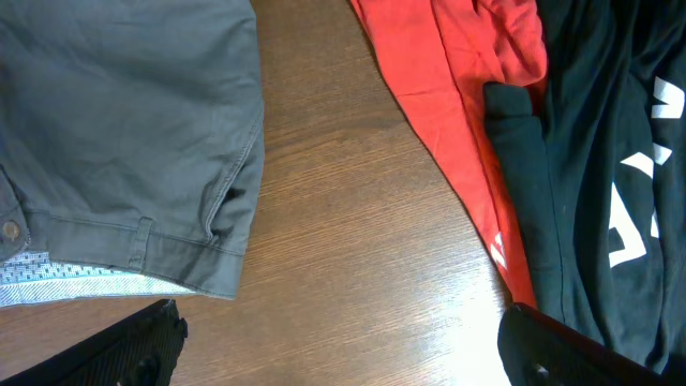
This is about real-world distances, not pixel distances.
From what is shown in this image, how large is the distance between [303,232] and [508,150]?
191 mm

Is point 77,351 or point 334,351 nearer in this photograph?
point 77,351

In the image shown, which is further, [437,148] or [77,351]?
[437,148]

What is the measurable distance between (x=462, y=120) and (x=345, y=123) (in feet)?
0.349

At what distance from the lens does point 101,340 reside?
6.8 cm

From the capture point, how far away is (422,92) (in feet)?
1.042

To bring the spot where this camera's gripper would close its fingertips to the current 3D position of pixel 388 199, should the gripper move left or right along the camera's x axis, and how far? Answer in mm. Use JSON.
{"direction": "right", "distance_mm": 46}

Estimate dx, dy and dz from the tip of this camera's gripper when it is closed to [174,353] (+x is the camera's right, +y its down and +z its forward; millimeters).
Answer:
(-44, 8, -2)

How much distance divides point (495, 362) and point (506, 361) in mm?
285

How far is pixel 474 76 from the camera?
1.015 feet

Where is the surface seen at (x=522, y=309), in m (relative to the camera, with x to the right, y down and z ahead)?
(0.046, 0.029, 0.087)

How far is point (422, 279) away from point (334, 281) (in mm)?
83

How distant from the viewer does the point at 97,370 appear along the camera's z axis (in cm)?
6.3

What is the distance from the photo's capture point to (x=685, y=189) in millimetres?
313

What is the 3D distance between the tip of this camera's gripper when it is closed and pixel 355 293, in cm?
23.8

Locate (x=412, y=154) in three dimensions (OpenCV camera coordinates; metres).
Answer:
(0.068, -0.035, 0.329)

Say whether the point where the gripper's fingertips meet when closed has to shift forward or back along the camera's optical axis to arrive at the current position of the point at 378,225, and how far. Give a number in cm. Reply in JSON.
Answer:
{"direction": "forward", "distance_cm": 23.2}

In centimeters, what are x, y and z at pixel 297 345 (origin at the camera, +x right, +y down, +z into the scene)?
(-3.9, 14.2, 32.0)

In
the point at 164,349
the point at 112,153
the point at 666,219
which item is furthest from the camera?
the point at 666,219

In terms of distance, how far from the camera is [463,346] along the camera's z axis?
0.329m

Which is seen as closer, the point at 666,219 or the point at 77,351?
the point at 77,351

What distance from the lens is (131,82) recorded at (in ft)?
0.977

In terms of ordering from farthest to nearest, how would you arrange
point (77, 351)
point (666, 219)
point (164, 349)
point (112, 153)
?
point (666, 219) → point (112, 153) → point (164, 349) → point (77, 351)

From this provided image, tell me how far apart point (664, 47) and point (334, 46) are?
0.288 meters

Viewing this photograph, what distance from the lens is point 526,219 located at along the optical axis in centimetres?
29.4

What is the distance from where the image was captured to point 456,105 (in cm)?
31.4

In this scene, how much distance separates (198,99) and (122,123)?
0.067 meters
